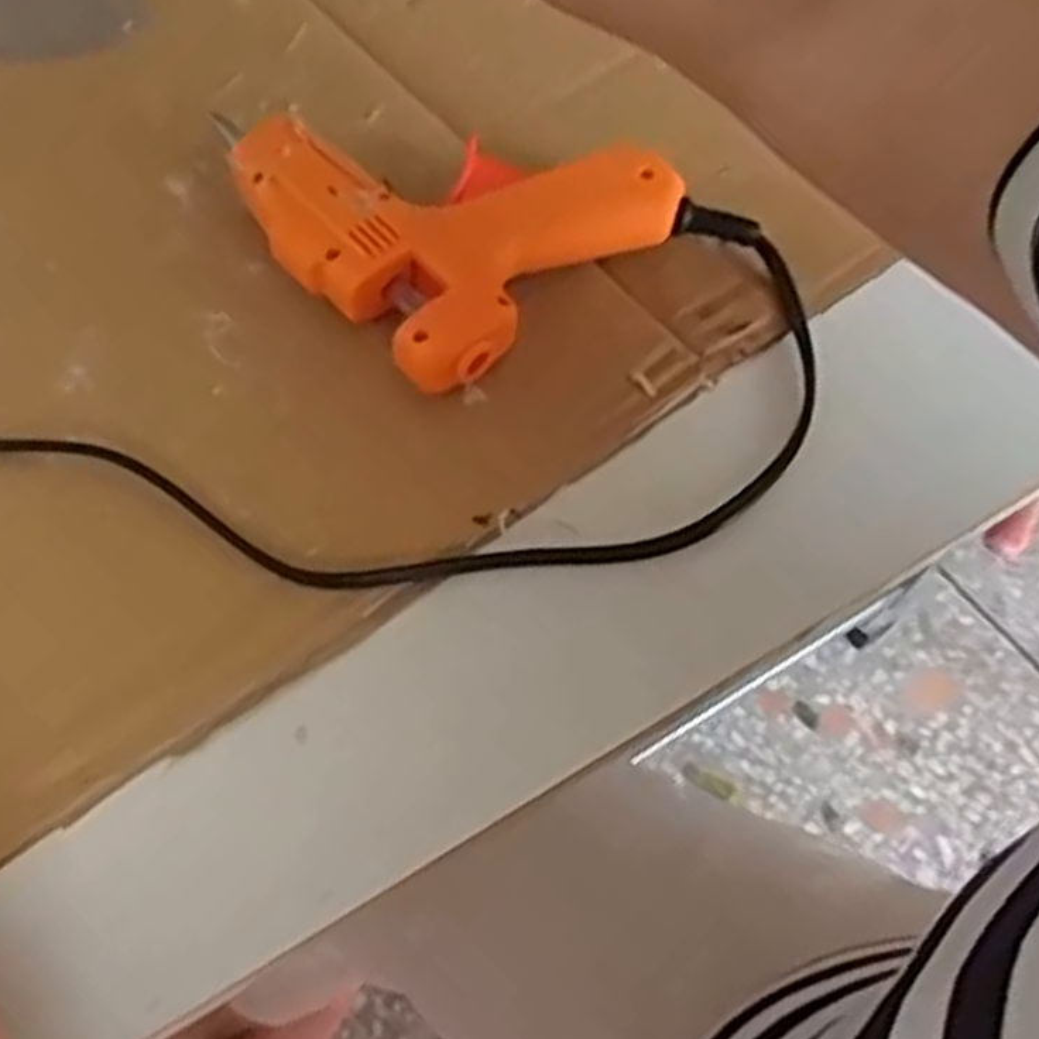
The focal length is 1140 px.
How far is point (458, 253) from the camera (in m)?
0.352
